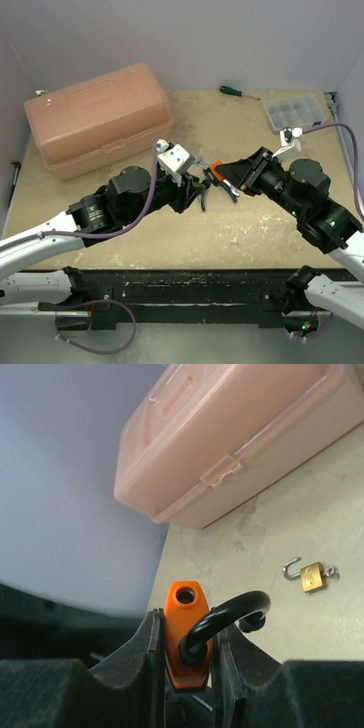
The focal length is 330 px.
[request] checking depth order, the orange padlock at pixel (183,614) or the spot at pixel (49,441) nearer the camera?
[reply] The orange padlock at pixel (183,614).
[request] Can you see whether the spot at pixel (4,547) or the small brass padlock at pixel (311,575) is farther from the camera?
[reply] The spot at pixel (4,547).
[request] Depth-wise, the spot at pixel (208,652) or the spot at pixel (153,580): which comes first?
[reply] The spot at pixel (208,652).
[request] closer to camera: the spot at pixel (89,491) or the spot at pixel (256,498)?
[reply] The spot at pixel (256,498).
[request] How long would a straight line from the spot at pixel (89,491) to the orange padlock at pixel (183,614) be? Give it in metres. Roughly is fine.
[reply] 0.70 m.
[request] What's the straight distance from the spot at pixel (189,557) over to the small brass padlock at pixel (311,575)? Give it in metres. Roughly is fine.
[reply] 0.33 m.
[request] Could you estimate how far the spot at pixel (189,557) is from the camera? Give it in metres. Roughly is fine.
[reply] 0.74 m.
